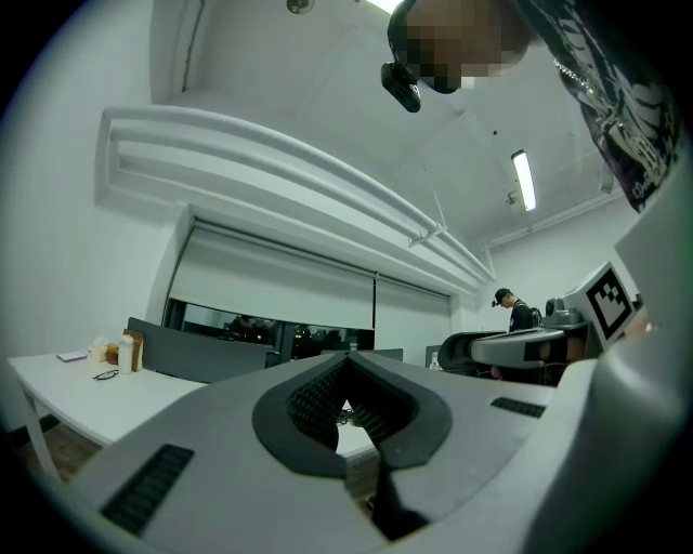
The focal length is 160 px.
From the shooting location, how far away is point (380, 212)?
1.198 m

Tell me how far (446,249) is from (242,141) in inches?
96.17

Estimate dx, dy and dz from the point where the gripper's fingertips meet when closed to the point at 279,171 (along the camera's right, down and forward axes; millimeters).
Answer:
(-404, -694, 757)

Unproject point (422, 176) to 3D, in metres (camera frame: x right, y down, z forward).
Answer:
(1.110, -1.401, 1.980)

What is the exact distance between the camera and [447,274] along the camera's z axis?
212.9cm

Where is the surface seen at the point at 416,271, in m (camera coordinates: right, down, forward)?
(0.861, -0.053, 1.862)

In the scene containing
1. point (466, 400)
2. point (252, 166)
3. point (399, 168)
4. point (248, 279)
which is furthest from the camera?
point (399, 168)

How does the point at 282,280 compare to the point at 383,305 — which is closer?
the point at 282,280

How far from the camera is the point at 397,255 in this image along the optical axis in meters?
1.715

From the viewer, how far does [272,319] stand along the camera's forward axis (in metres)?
1.145

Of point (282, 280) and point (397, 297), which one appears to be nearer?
point (282, 280)

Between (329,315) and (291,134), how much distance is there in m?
1.945

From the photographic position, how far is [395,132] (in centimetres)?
151.8

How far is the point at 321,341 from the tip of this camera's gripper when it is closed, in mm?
1309

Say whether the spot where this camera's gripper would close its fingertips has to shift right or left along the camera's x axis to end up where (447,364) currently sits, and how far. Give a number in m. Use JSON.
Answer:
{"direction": "right", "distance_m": 0.405}

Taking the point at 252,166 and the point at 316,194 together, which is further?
the point at 316,194

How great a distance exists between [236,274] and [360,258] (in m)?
1.021

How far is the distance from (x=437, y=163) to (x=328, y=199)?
5.692 feet

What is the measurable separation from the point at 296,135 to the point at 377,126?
3.050ft

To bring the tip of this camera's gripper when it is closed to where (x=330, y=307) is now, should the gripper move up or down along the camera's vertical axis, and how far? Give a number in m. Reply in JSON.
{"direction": "down", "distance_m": 0.229}

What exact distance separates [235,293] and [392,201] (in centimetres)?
129.0

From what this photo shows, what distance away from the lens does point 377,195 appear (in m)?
1.020

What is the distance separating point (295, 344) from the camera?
3.923 ft

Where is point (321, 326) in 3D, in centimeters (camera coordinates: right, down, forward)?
(-19.4, 42.4, 131.5)

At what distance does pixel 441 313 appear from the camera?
7.542 feet

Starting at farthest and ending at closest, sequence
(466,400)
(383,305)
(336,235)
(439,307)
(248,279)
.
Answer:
(439,307)
(383,305)
(336,235)
(248,279)
(466,400)

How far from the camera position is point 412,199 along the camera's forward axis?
6.975 feet
